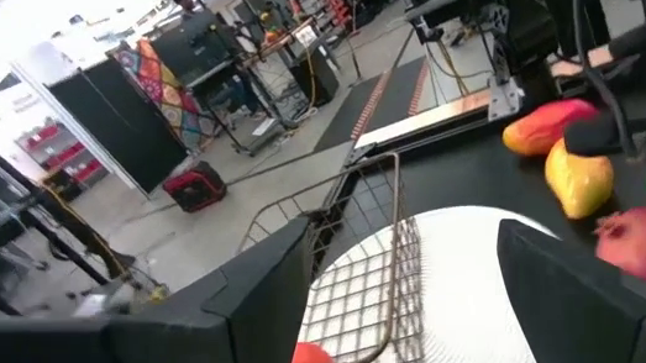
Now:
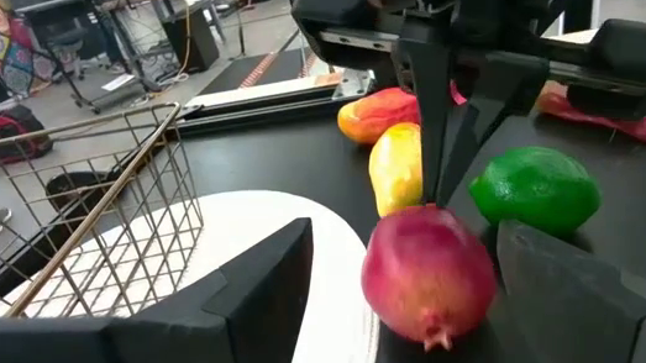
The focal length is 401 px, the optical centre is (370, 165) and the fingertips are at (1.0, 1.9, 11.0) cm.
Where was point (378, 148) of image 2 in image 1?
[552, 159]
